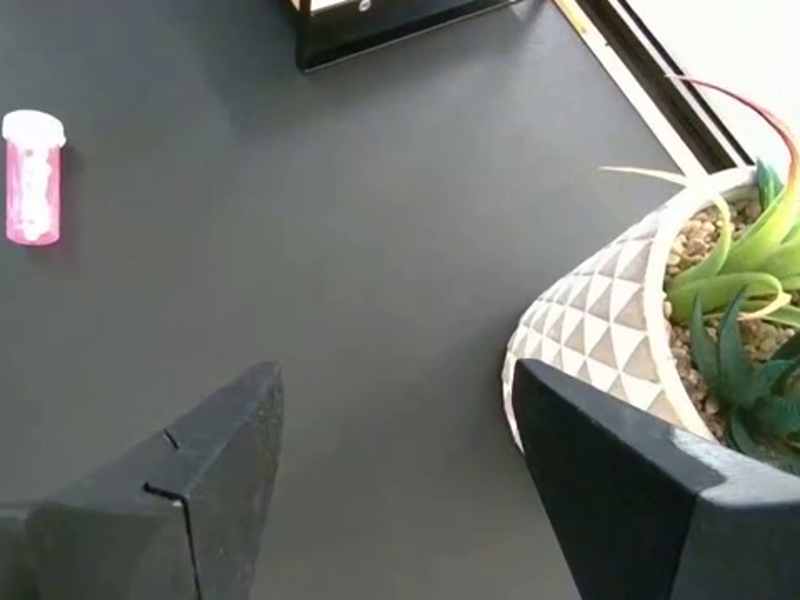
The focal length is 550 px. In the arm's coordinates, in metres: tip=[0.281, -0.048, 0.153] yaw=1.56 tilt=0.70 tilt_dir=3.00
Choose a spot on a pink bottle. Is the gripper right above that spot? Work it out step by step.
Pink bottle: pixel (32, 130)
Going straight down, the gripper lands at: (345, 448)
Gap right in the picture ≈ -0.161 m
Gap up in the picture ≈ 0.148 m
Picture right, in the arm's axes = (cos(yaw), sin(yaw)) = (cos(1.56), sin(1.56)) = (0.011, 1.000)
Picture up, in the arm's axes = (-sin(yaw), cos(yaw)) = (-1.000, 0.011)
Move = gap right · picture right + gap up · picture up = -0.161 · (0.011, 1.000) + 0.148 · (-1.000, 0.011) = (-0.150, -0.159) m
New position = tip + move = (0.281, -0.048) + (-0.150, -0.159) = (0.131, -0.207) m
Length of the move = √((-0.150)² + (-0.159)²) = 0.219 m
Lined up (within 0.02 m)? 0.219 ≥ 0.02, so no
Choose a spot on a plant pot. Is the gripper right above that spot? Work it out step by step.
Plant pot: pixel (594, 332)
Going straight down, the gripper lands at: (345, 448)
Gap right in the picture ≈ 0.084 m
Gap up in the picture ≈ 0.035 m
Picture right, in the arm's axes = (cos(yaw), sin(yaw)) = (cos(1.56), sin(1.56)) = (0.011, 1.000)
Picture up, in the arm's axes = (-sin(yaw), cos(yaw)) = (-1.000, 0.011)
Move = gap right · picture right + gap up · picture up = 0.084 · (0.011, 1.000) + 0.035 · (-1.000, 0.011) = (-0.034, 0.084) m
New position = tip + move = (0.281, -0.048) + (-0.034, 0.084) = (0.247, 0.036) m
Length of the move = √((-0.034)² + 0.084²) = 0.091 m
Lined up (within 0.02 m)? 0.091 ≥ 0.02, so no
